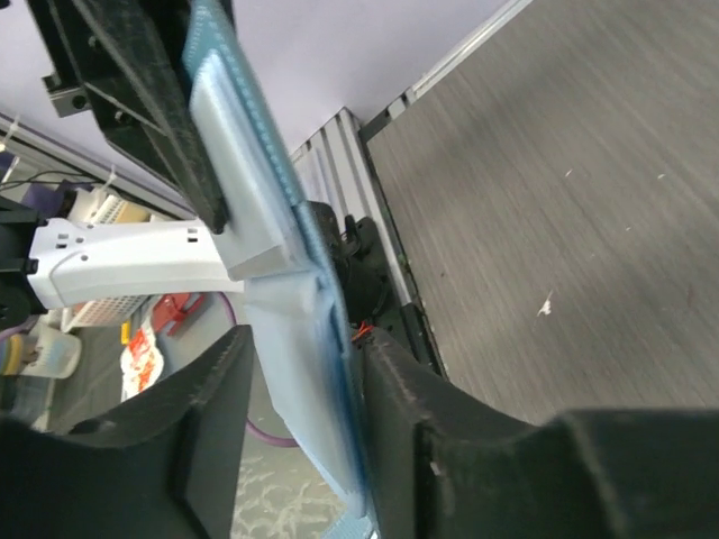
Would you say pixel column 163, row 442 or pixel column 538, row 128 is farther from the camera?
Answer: Pixel column 538, row 128 is further away.
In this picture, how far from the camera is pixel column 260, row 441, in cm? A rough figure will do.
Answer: Pixel column 260, row 441 sits about 55 cm away.
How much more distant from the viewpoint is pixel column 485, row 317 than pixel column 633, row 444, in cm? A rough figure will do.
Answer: It's 40 cm farther away.
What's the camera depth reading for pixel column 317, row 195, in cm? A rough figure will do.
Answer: Estimated at 66 cm.
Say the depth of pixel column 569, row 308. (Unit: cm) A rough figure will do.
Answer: I'd say 39 cm.
